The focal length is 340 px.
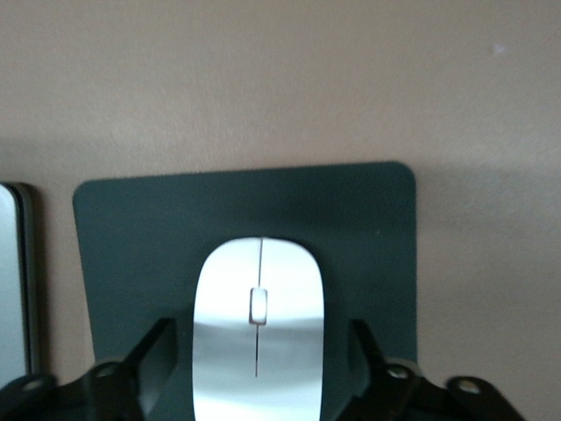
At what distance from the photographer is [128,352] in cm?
17.0

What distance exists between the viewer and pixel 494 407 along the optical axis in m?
0.092

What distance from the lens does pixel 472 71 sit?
0.495 feet

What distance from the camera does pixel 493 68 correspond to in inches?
5.93

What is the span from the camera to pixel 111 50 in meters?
0.153

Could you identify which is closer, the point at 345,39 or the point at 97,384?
the point at 97,384

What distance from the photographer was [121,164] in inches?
6.27

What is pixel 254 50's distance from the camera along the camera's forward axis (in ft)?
0.498

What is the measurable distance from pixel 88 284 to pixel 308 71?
146 millimetres

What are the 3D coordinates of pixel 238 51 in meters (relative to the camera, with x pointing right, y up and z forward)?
(-0.020, 0.073, 0.152)

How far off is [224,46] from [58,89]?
80 mm

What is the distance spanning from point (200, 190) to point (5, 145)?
95mm

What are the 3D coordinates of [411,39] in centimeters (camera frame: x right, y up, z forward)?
(5.7, 7.8, 15.0)

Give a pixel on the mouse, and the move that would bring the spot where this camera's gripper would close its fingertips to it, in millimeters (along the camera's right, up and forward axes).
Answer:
(257, 329), offset (-1, 13, -18)

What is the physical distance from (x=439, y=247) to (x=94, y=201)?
0.545ft

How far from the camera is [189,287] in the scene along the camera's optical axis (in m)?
0.165

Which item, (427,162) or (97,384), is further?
(427,162)
